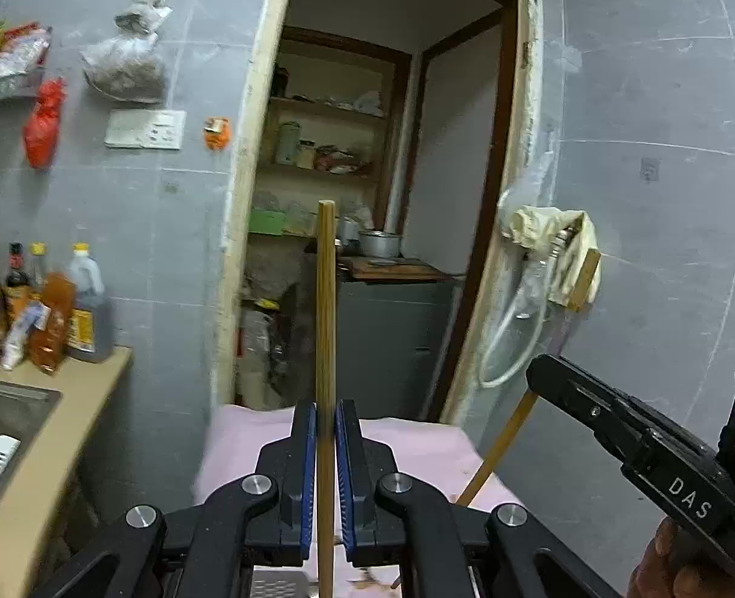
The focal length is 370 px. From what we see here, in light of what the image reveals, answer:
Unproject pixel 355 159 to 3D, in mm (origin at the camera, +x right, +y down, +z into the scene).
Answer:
(-57, -814, 2073)

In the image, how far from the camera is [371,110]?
194.7 centimetres

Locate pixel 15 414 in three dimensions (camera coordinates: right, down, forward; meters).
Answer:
(-0.640, 0.208, 0.430)

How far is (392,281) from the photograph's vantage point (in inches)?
52.13

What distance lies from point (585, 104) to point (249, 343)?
65.68 inches

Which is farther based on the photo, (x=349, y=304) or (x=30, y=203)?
(x=349, y=304)

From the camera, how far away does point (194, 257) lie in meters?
0.741

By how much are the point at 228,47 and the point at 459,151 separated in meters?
1.115

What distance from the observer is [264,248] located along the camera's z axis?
2.068 m

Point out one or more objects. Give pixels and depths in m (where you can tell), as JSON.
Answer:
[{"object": "plain wooden chopstick", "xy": [325, 318]}, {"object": "tan counter", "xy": [88, 379], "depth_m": 0.572}, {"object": "pink-covered tabletop", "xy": [427, 452], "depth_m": 0.636}]

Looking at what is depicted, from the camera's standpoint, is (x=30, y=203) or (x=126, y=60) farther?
(x=30, y=203)

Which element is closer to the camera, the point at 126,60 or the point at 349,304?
the point at 126,60

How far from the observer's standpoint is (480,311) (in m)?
1.054

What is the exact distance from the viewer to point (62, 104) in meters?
0.521

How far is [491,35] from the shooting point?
3.991 feet

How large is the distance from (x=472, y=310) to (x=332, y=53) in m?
1.689

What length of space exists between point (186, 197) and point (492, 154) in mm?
841

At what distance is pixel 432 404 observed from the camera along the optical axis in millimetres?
1232
